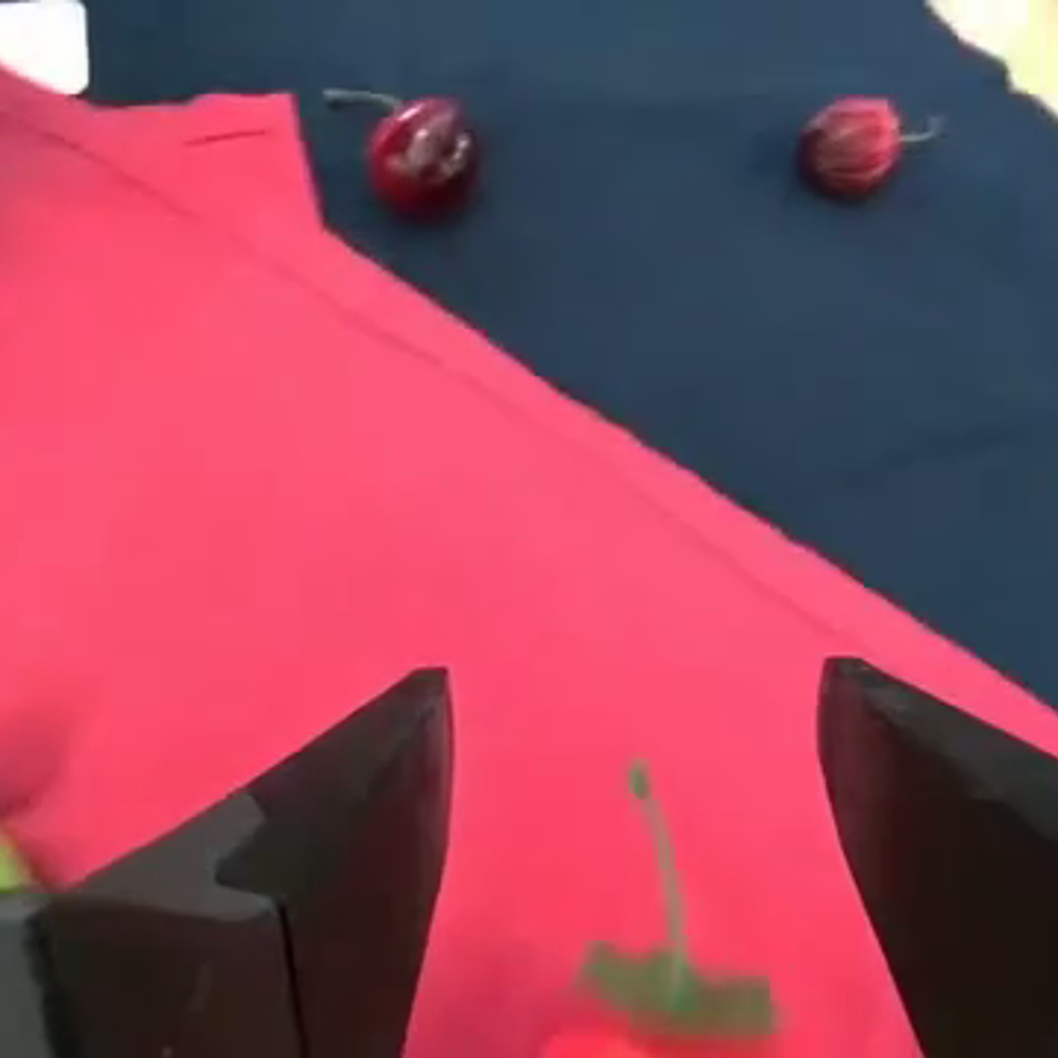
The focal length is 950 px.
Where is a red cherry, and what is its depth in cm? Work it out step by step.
Position in the image: (850, 142)
Endpoints: (829, 106), (889, 172)
Apparent span = √((889 − 829)² + (172 − 106)²) = 89 px
Actual span ≈ 2.1 cm
Distance from the camera = focal length × actual span ÷ apparent span = 950 × 2.1 ÷ 89 = 22.4 cm
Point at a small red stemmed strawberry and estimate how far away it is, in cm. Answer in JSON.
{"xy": [689, 1012], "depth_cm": 14.1}
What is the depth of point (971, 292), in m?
0.226
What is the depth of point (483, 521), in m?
0.171
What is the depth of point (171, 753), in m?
0.142
